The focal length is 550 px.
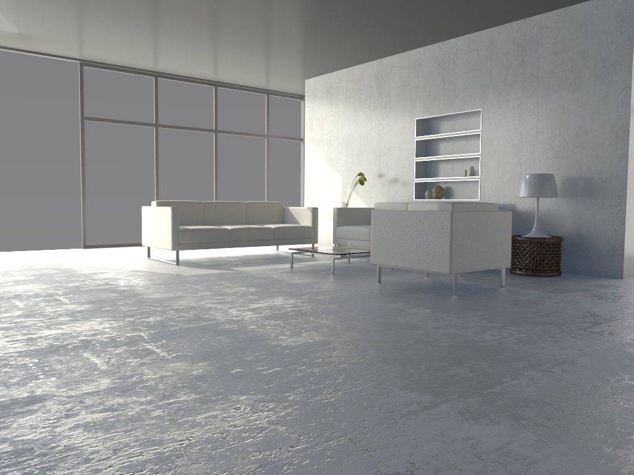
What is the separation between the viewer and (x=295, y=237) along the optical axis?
21.1ft

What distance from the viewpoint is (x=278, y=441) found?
148cm

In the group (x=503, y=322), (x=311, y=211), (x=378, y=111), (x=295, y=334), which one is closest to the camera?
(x=295, y=334)

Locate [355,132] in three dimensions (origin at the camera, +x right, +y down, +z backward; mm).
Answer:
(518, -1436, -7471)

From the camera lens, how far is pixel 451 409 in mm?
1726

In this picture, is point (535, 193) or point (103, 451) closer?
point (103, 451)

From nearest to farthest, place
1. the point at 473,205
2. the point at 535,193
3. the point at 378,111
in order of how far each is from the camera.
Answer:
1. the point at 473,205
2. the point at 535,193
3. the point at 378,111

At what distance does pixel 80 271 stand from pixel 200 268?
1072 mm

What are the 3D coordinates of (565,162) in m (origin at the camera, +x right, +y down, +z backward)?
(2.36, -0.71, -5.21)

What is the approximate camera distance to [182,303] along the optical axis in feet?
11.4

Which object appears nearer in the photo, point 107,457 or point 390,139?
point 107,457

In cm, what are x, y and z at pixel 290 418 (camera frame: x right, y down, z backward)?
(-8, 54, -164)

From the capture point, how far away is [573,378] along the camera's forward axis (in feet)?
6.71

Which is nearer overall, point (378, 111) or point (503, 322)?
point (503, 322)

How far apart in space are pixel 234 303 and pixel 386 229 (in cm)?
141

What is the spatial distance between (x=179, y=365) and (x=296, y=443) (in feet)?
2.79

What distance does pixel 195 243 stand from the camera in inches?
223

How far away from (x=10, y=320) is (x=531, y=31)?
203 inches

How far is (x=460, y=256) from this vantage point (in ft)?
12.7

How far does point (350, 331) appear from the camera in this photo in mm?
2753

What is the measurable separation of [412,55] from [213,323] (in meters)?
4.87

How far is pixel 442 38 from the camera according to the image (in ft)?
20.2

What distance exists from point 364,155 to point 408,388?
5666 mm
